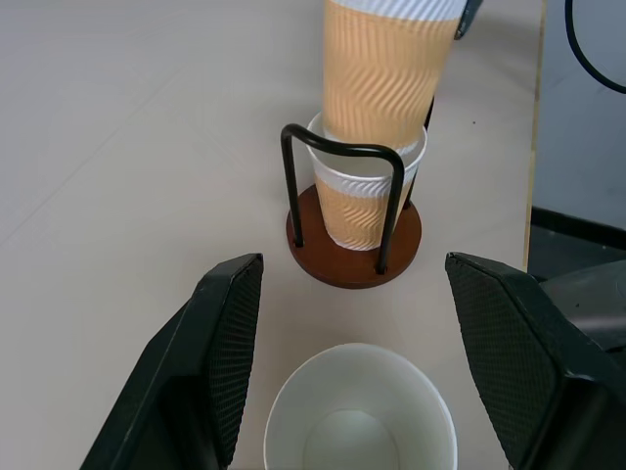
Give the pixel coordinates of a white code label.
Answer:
This photo doesn't show any white code label.
The surface at 98,137 vs the surface at 377,183, which is nearer the lens? Reply in plain English.
Answer:
Comparing the surface at 98,137 and the surface at 377,183, the smaller distance from the camera belongs to the surface at 377,183.
Give a pixel on any bottom cup, and its distance along the optical axis in cm.
Answer:
365,207, 23.4 cm
